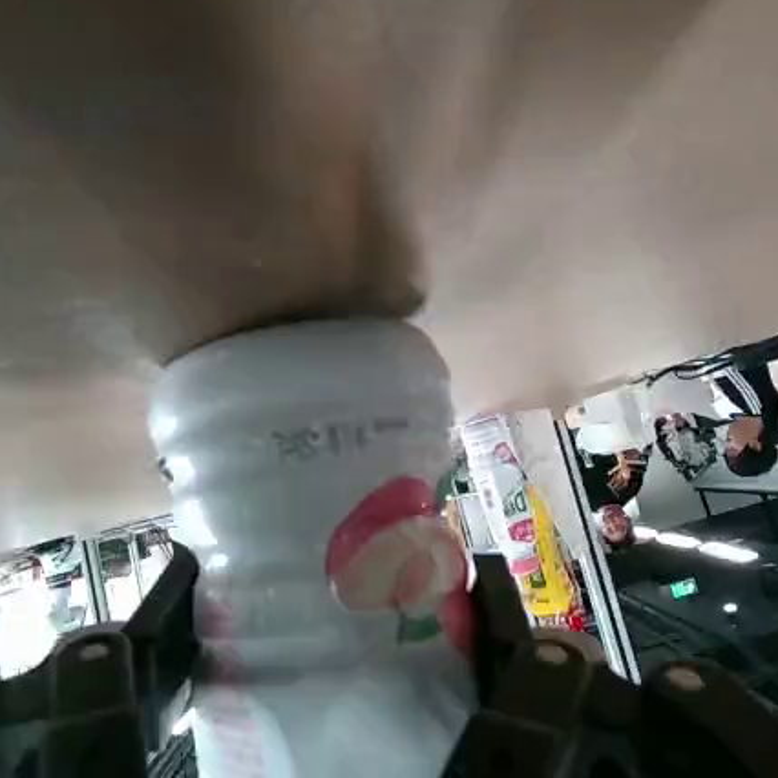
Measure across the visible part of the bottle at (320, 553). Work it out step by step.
Real size ≈ 4.4 cm
Endpoints: (202, 566), (456, 540)
Apparent size = √((456 − 202)² + (566 − 540)²) = 255 px
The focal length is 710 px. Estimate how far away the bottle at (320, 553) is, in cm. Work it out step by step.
Distance from the camera = focal length × real size ÷ apparent size = 710 × 4.4 ÷ 255 = 12.3 cm
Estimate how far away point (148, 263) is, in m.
0.086
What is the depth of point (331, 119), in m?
0.064
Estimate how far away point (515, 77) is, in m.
0.064
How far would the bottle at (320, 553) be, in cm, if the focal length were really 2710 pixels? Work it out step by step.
Distance from the camera = focal length × real size ÷ apparent size = 2710 × 4.4 ÷ 255 = 46.8 cm
